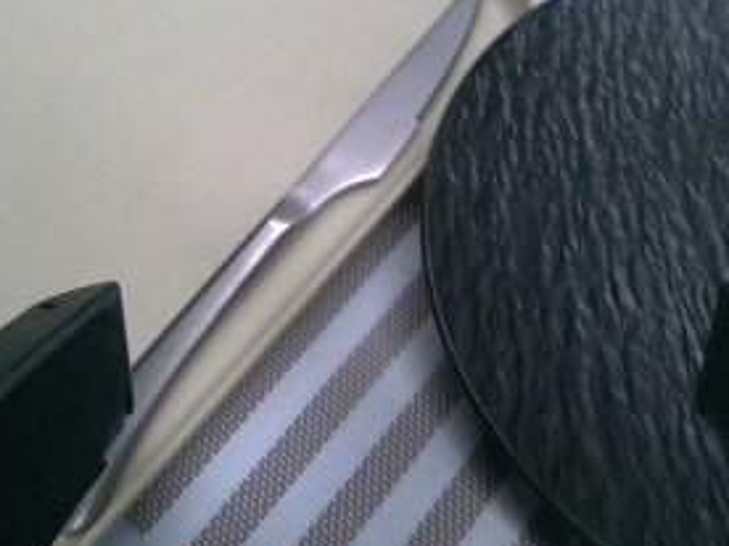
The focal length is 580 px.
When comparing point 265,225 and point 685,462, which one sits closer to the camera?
point 685,462

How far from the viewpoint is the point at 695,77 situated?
0.189 meters

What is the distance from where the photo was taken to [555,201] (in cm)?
17.5

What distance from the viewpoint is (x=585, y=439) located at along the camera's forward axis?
0.148 m

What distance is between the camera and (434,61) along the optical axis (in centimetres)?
21.3

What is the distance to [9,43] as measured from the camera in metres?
0.223

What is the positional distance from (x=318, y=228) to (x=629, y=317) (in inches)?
3.89

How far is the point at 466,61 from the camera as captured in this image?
213mm

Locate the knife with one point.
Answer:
[328, 180]

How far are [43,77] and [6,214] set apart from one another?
5.9 centimetres

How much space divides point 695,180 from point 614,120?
3.1cm

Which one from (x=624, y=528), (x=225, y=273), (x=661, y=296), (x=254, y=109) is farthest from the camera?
(x=254, y=109)

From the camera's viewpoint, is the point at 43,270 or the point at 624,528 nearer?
the point at 624,528

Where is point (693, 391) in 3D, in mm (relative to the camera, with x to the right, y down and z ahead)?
(88, 32, 155)

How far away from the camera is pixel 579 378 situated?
155mm

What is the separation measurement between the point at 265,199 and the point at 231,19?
82mm

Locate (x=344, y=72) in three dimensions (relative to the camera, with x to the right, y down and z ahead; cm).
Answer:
(-0.7, -7.5, 21.3)

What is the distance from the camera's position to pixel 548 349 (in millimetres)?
157
